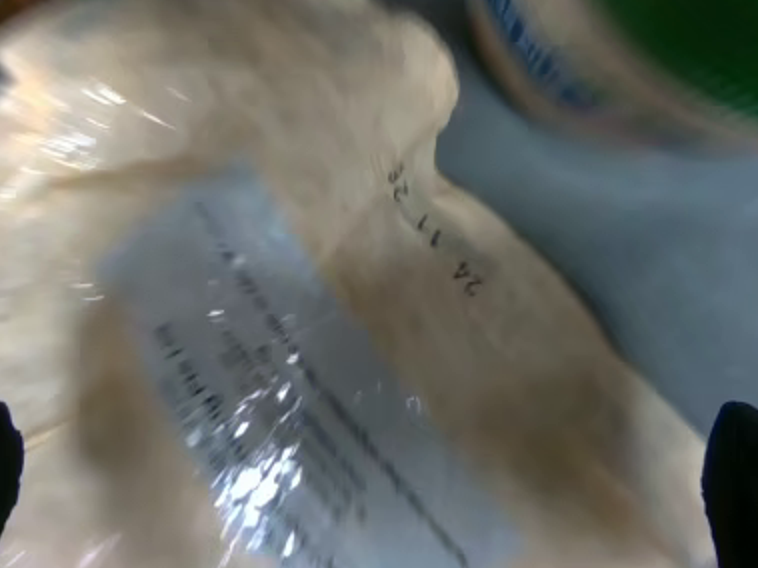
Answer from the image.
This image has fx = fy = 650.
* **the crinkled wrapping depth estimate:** 117 mm
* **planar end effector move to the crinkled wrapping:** Left by 26 mm, then up by 43 mm
